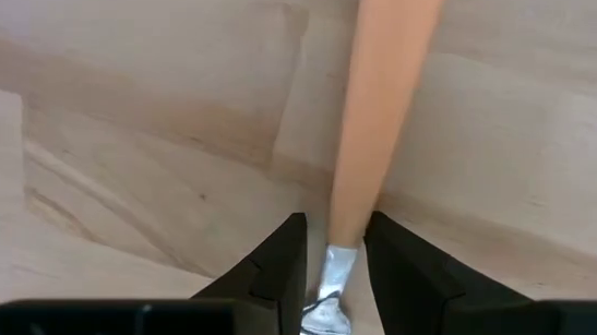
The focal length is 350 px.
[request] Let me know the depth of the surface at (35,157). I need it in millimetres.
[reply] 111
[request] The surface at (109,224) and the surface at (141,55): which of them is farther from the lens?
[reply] surface at (109,224)
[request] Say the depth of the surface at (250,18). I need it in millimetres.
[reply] 87
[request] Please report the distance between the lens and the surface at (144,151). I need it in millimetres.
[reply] 105
